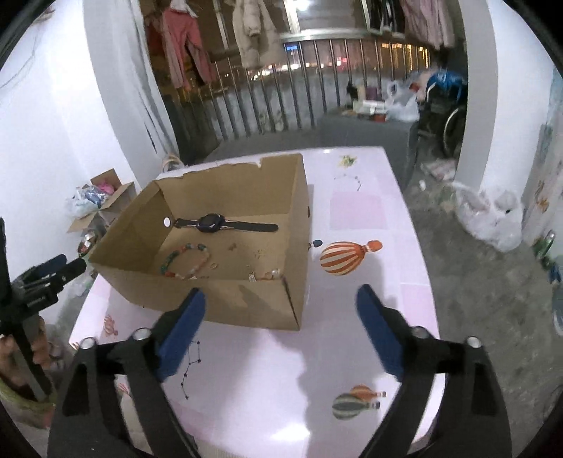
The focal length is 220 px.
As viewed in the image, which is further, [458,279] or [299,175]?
[458,279]

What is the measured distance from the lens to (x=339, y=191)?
1.308ft

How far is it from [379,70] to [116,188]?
2.49m

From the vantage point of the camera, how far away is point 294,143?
1.85 m

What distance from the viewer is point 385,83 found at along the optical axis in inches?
62.24

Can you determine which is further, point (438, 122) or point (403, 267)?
point (438, 122)

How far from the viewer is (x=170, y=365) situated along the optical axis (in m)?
0.06

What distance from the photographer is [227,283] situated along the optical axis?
0.537 feet

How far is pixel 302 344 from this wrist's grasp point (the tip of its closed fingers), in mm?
121

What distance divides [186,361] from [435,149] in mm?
1852

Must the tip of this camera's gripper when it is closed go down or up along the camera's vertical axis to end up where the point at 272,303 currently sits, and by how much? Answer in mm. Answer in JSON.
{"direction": "down", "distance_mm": 24}

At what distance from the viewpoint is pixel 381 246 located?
285 millimetres

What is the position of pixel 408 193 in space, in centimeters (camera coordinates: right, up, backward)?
(77.5, 24.0, -111.0)

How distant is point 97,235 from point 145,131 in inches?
29.86

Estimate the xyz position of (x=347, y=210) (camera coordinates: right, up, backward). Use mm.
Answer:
(117, 39, -355)

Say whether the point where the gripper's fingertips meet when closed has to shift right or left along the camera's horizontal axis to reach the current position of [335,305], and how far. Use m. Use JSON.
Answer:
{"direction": "right", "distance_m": 0.066}

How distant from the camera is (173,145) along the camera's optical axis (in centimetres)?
132.9

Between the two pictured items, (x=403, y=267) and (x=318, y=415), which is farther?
(x=403, y=267)

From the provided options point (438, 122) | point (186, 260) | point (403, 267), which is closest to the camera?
point (403, 267)

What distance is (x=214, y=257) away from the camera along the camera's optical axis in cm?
33.5

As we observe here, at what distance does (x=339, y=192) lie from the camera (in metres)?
0.40

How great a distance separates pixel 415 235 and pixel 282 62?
1797 millimetres

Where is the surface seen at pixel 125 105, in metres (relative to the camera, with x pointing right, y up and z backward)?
(-0.966, 0.804, -0.930)

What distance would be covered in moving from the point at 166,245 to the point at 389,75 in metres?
2.34

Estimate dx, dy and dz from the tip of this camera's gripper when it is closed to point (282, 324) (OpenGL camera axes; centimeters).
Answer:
(0.3, -6.0, -8.5)

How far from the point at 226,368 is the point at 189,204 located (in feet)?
1.01

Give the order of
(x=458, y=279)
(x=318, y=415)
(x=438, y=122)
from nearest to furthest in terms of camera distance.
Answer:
(x=318, y=415), (x=458, y=279), (x=438, y=122)
